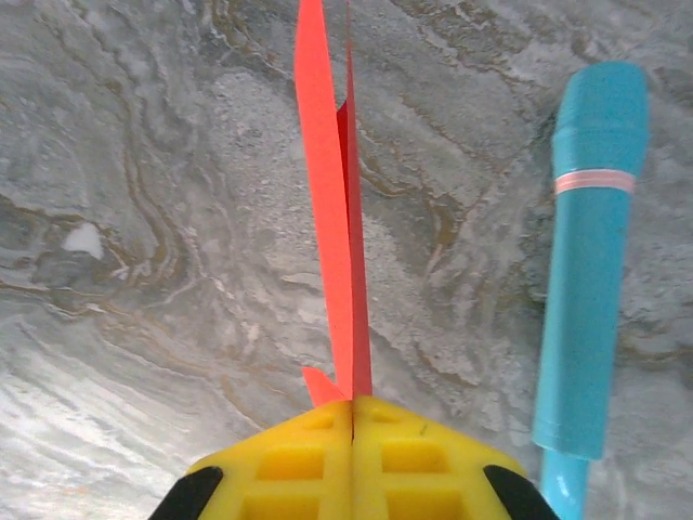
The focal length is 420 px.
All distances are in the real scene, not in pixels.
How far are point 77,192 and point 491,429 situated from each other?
10.26 inches

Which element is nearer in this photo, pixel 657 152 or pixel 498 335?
pixel 498 335

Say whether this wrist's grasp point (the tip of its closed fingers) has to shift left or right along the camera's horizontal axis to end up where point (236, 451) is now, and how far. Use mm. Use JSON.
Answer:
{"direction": "left", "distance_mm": 19}

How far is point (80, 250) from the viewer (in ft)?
0.748

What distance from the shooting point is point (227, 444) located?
217 millimetres

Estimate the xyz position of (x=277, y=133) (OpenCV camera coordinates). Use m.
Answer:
(-0.041, -0.073, 0.244)

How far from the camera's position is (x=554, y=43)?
10.36 inches

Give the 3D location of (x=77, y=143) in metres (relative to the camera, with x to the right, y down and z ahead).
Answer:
(-0.153, -0.066, 0.237)

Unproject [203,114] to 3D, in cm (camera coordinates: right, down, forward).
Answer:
(-8.4, -8.5, 24.4)

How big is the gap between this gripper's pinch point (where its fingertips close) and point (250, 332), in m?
0.143

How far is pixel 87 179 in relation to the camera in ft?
0.768

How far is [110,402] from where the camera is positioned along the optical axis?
21.7 cm

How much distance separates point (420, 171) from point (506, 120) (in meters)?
0.063

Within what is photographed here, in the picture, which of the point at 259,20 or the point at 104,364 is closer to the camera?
the point at 104,364

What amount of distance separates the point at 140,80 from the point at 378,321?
0.195 metres

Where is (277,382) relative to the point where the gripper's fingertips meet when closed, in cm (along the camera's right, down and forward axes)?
(-3.8, 2.9, 13.0)

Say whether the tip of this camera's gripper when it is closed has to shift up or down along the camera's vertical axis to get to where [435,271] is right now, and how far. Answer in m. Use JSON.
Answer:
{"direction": "up", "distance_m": 0.029}

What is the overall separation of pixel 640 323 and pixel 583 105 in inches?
4.96

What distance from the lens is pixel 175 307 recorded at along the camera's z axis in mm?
226

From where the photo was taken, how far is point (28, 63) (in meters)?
0.242

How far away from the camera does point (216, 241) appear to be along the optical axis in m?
0.233

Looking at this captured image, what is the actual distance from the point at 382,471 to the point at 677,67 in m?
0.325

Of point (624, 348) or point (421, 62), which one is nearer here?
point (624, 348)

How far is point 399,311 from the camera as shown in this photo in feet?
0.762

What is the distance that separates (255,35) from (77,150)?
0.402ft
